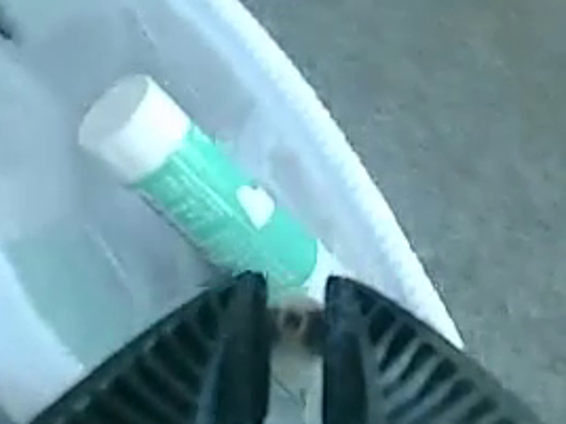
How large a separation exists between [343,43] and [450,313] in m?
0.139

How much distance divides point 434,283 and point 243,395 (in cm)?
23.0

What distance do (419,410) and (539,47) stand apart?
1.363ft

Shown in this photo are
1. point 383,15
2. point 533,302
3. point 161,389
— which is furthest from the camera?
point 383,15

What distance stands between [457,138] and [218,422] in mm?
310

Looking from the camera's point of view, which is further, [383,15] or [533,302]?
[383,15]

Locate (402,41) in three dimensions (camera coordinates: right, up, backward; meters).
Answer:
(0.055, 0.079, -0.435)

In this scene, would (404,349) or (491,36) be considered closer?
(404,349)

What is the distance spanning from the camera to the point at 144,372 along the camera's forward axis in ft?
0.349

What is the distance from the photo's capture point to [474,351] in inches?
12.92

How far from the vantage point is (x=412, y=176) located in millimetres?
374

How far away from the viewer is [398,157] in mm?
378

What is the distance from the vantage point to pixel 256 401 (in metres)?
0.120

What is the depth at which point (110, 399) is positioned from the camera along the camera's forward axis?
0.101 metres

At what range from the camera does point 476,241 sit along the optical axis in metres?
0.365

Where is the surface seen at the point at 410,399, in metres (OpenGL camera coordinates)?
(0.014, -0.020, -0.105)

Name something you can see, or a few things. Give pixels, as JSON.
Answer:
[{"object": "tube", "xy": [197, 193]}]

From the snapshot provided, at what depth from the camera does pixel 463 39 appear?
460mm
